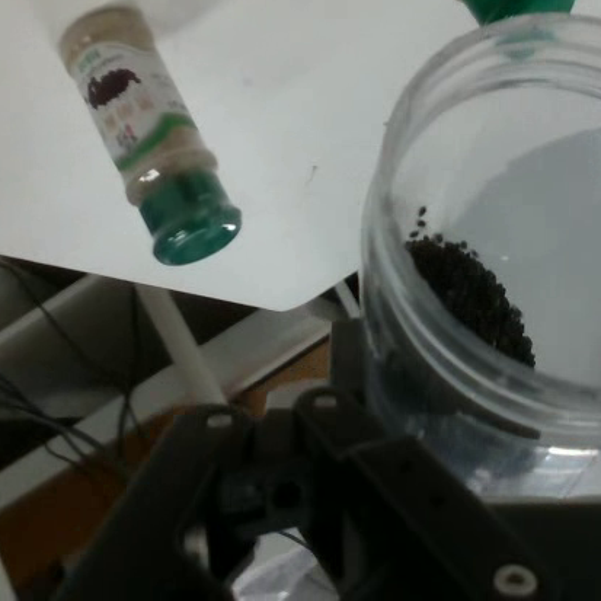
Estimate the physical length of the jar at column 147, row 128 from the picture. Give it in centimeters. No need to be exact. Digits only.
11

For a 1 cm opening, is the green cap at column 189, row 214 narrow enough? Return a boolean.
False

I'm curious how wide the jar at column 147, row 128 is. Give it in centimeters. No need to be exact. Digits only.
3

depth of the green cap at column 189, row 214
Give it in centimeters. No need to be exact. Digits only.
33

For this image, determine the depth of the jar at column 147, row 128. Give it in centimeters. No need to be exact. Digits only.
34

